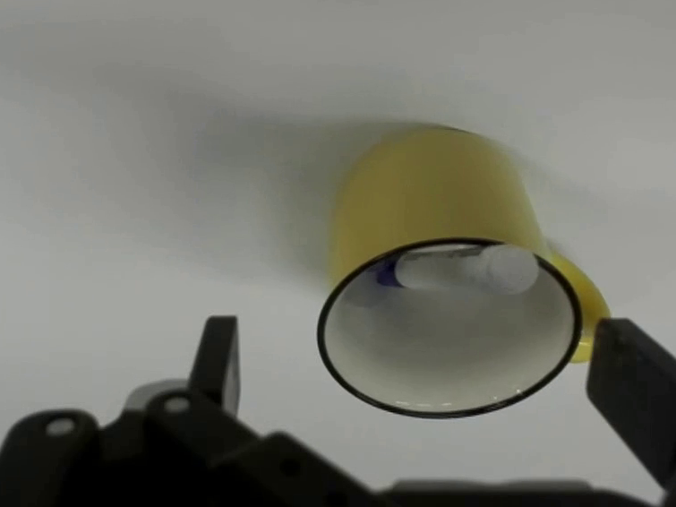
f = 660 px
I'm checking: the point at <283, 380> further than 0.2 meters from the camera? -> yes
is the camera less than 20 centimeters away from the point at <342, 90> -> no
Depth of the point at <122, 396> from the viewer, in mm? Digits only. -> 411
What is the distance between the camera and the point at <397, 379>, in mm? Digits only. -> 280
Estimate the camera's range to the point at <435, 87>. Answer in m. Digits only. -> 0.27
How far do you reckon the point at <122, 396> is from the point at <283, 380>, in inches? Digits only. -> 4
